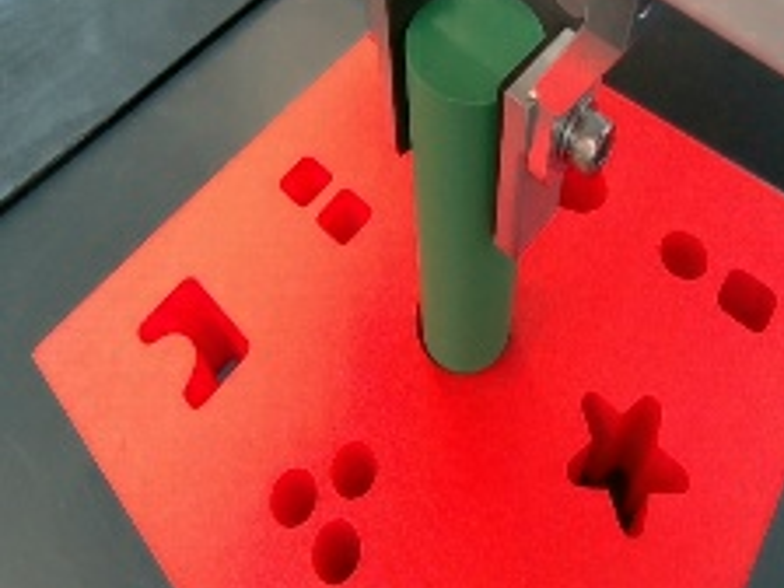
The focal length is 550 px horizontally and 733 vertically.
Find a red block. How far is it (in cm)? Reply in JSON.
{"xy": [351, 523], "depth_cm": 16.9}
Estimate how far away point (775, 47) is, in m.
0.07
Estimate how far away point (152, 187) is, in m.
0.30
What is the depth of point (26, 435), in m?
0.24
